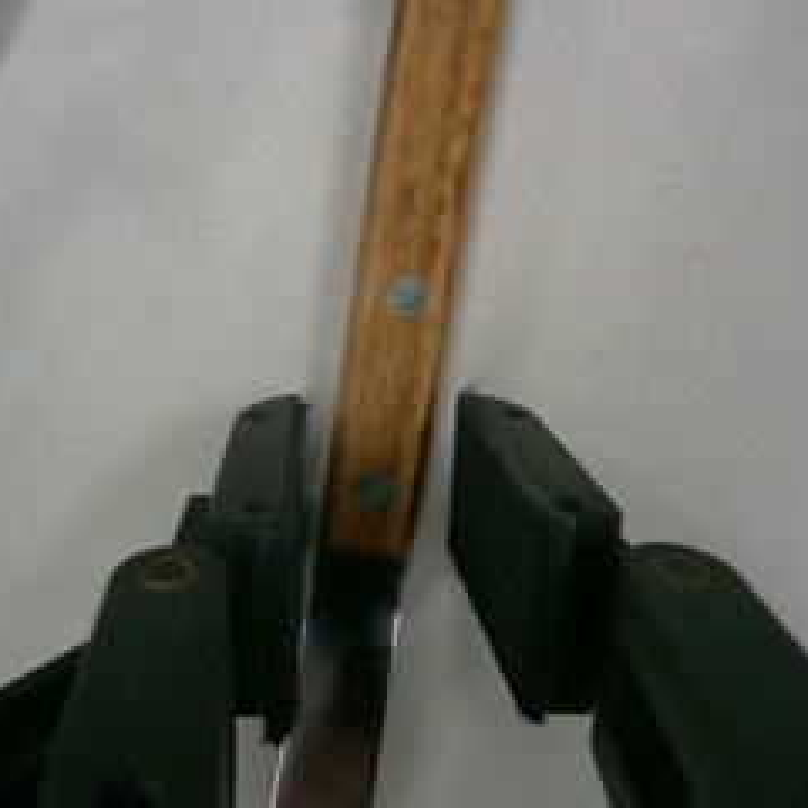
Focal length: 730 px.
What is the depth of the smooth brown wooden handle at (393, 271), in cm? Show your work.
Actual size ≈ 1.3 cm
Edge pixels: (359, 266), (449, 280)
Size in the image = sqrt((449 - 359)^2 + (280 - 266)^2) = 91 px
Distance = focal length * actual size / size in the image = 730 * 1.3 / 91 = 10.4 cm
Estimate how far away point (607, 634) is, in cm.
7.0
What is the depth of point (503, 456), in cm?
8.1
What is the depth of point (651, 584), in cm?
6.6
